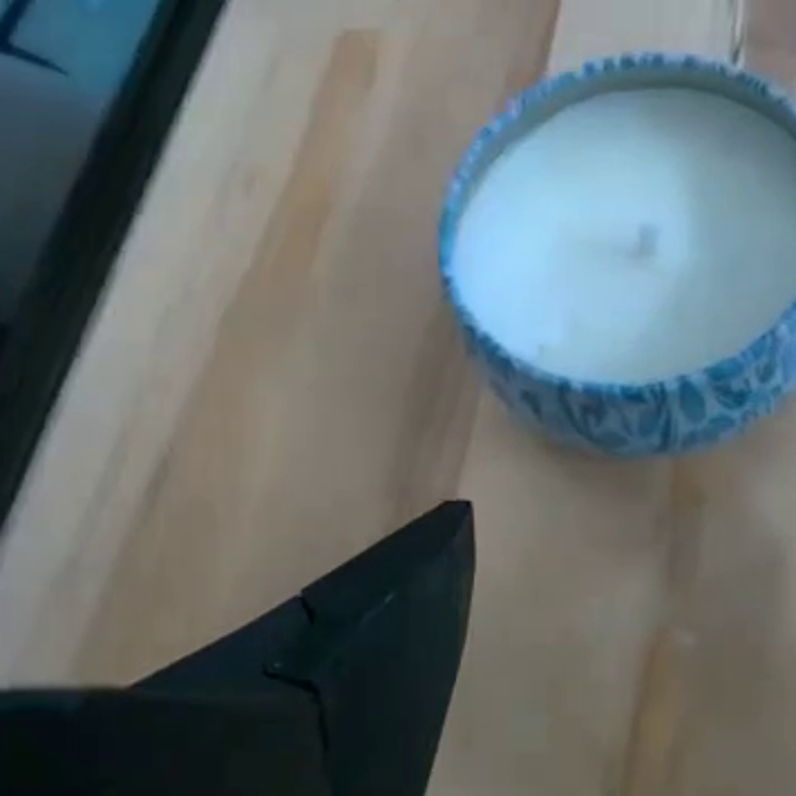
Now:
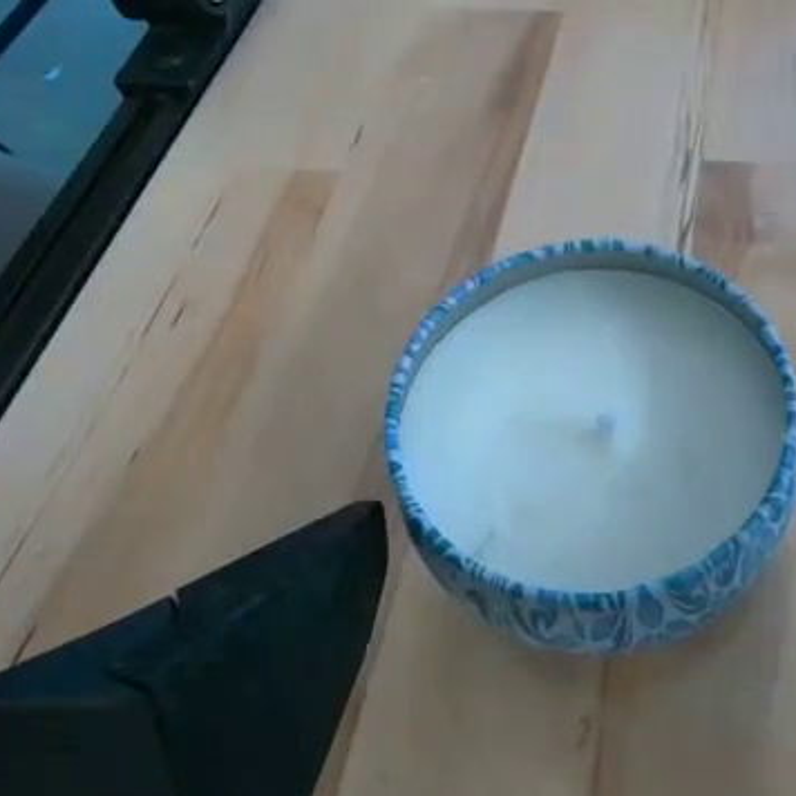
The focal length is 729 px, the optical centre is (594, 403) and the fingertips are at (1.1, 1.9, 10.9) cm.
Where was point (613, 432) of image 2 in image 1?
[656, 243]
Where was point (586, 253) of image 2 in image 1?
[628, 70]
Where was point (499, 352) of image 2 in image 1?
[547, 174]
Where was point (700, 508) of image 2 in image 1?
[742, 308]
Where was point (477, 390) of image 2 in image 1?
[526, 212]
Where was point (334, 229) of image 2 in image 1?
[386, 84]
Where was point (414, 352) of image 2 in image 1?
[464, 177]
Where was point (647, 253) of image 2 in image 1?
[687, 63]
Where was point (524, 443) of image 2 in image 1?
[572, 259]
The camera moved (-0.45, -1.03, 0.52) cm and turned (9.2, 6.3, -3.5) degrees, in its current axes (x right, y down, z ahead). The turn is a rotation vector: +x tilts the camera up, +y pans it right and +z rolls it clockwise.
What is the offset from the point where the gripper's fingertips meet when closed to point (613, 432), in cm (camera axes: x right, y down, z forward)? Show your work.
Same point in image 1: (656, 243)
Lens distortion: small
Corrected for the turn = (656, 243) rotated by (-9.2, -6.3, 3.5) degrees = (581, 364)
Shift in y = 364 - 432 = -68 px
Pixels from centre = 364 - 403 = -39 px
Depth = (focal length · move down - pixels from centre · move ahead) / shift = (729 · (-1.03) - (-39) · 0.52) / (-68) = (-750.87 - (-20.28)) / (-68) = -730.59 / (-68) = 10.7 cm
Right of the camera = (x - centre x) · depth / focal length = (613 - 594) · 10.7 / 729 = 0.3 cm
Down from the camera = (y - centre y) · depth / focal length = (432 - 403) · 10.7 / 729 = 0.4 cm
From the fingertips = (right, down, depth) - fingertips = (0.3, 0.4, 10.7) - (1.1, 1.9, 10.9) = (-0.8, -1.5, -0.2) cm
Is that point where the fingertips would close? maybe
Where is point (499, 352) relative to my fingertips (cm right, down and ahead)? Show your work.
Same point in image 1: (547, 174)
Lens distortion: small
Corrected for the turn = (547, 174) rotated by (-9.2, -6.3, 3.5) degrees = (479, 291)
Shift in y = 291 - 352 = -61 px
Pixels from centre = 291 - 403 = -112 px
Depth = (focal length · move down - pixels from centre · move ahead) / shift = (729 · (-1.03) - (-112) · 0.52) / (-61) = (-750.87 - (-58.24)) / (-61) = -692.63 / (-61) = 11.4 cm
Right of the camera = (x - centre x) · depth / focal length = (499 - 594) · 11.4 / 729 = -1.5 cm
Down from the camera = (y - centre y) · depth / focal length = (352 - 403) · 11.4 / 729 = -0.8 cm
From the fingertips = (right, down, depth) - fingertips = (-1.5, -0.8, 11.4) - (1.1, 1.9, 10.9) = (-2.6, -2.7, 0.5) cm
Is that point where the fingertips would close? no
